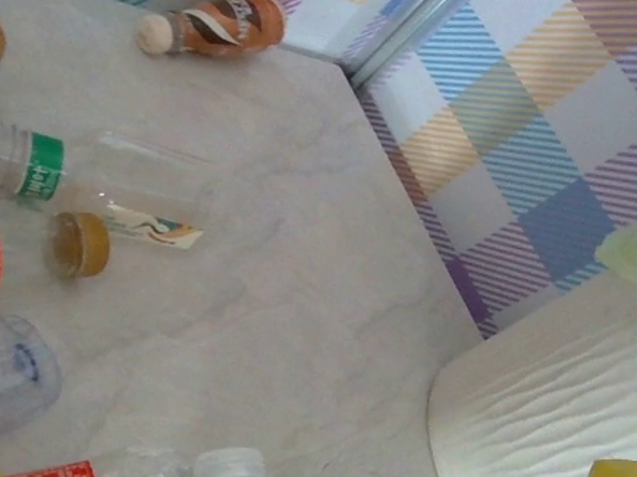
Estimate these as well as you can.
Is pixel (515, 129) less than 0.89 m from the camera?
Yes.

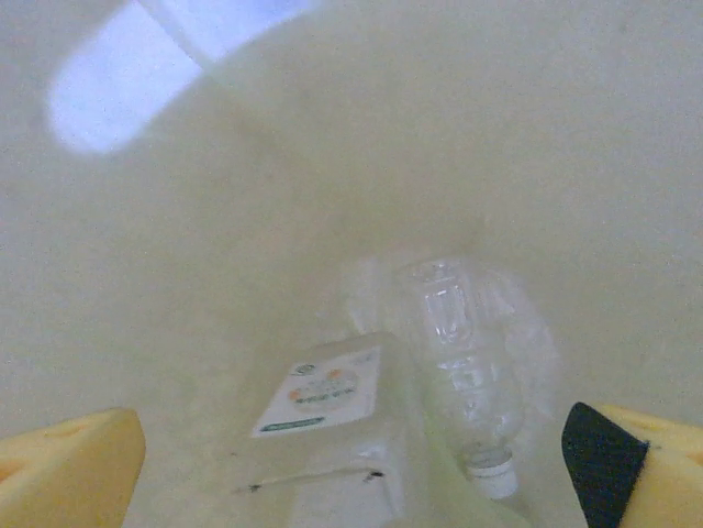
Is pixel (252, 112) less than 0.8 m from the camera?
Yes.

